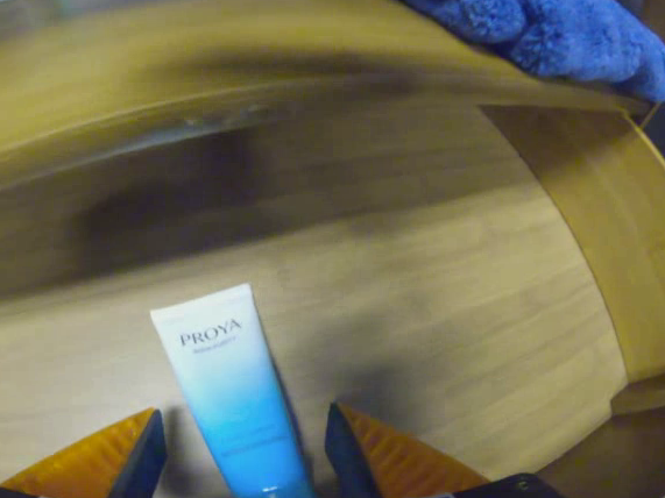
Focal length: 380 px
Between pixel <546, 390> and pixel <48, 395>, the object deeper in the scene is pixel <546, 390>.
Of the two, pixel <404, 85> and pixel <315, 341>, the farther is pixel <315, 341>.
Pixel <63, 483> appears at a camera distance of 6.5 cm.
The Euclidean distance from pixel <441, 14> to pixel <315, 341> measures 17.2 cm.
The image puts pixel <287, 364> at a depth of 16.8 cm.
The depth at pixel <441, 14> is 11.3 cm.
